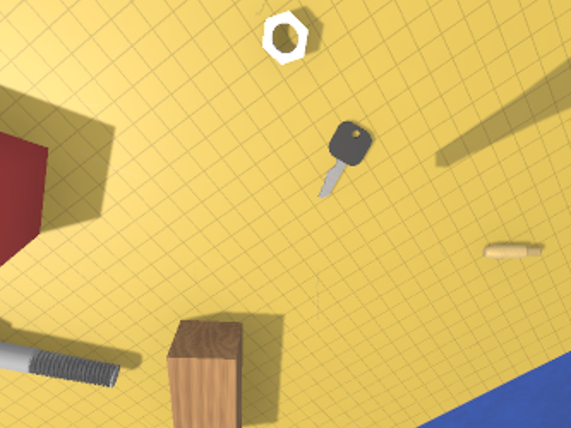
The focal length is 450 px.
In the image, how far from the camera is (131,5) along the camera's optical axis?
0.228 metres

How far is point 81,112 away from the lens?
0.805 ft

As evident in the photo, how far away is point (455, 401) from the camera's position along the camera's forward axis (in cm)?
31.4

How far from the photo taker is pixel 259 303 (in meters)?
0.285

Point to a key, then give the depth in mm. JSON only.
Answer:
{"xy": [345, 153], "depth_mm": 245}

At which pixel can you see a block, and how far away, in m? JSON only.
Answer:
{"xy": [206, 392], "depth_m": 0.266}

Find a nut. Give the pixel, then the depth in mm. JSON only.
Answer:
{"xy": [273, 48], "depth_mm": 221}

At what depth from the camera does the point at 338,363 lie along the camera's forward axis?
0.991ft

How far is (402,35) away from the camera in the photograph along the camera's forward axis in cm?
22.6

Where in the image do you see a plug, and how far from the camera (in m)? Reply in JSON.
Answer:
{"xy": [510, 252], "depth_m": 0.257}

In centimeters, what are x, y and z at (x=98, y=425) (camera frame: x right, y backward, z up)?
(-13.6, -32.7, -15.6)

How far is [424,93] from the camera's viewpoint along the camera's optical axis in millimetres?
235

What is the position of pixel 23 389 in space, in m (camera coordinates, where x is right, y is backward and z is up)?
(-0.178, -0.314, -0.122)

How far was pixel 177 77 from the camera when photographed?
9.36 inches
